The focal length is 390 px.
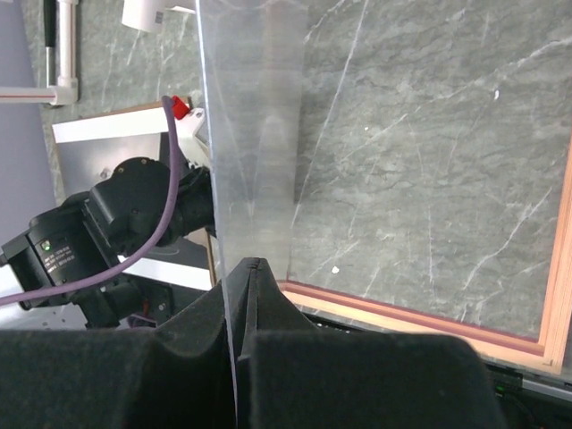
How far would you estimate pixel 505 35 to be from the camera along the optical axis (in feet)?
1.178

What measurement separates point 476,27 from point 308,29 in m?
0.178

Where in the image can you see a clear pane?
(252, 134)

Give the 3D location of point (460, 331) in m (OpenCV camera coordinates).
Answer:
(0.191, 0.128, 0.433)

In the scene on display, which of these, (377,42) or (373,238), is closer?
(377,42)

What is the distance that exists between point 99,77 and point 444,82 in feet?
1.872

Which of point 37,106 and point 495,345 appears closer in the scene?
point 495,345

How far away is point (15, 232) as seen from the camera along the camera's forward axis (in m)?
0.797

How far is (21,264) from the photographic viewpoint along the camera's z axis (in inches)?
13.31

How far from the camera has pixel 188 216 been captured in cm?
40.3

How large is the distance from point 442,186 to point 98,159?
60.4cm

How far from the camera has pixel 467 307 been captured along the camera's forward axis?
17.01 inches

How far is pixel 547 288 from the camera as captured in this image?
15.21 inches

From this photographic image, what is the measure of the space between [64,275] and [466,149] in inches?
15.84

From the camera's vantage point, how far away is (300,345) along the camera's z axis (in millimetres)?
32

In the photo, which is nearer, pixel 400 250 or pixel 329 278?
pixel 400 250

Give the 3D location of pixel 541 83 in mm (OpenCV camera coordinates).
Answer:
(227, -117, 354)

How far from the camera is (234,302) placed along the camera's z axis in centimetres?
9.4
